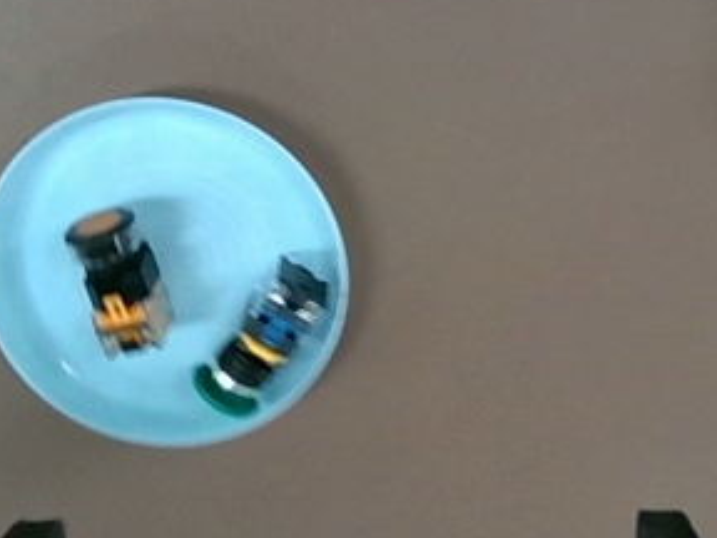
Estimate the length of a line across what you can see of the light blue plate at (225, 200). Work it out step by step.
True size ≈ 18.5 cm
Edges: (163, 98), (163, 444)
Apparent size = 444 - 98 = 346 px
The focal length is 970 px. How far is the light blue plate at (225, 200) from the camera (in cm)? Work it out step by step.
Depth = focal length · true size / apparent size = 970 · 18.5 / 346 = 51.9 cm
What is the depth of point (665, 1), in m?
0.475
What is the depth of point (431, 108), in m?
0.486
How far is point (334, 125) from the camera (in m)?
0.487
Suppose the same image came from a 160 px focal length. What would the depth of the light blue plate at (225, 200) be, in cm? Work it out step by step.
Depth = focal length · true size / apparent size = 160 · 18.5 / 346 = 8.6 cm
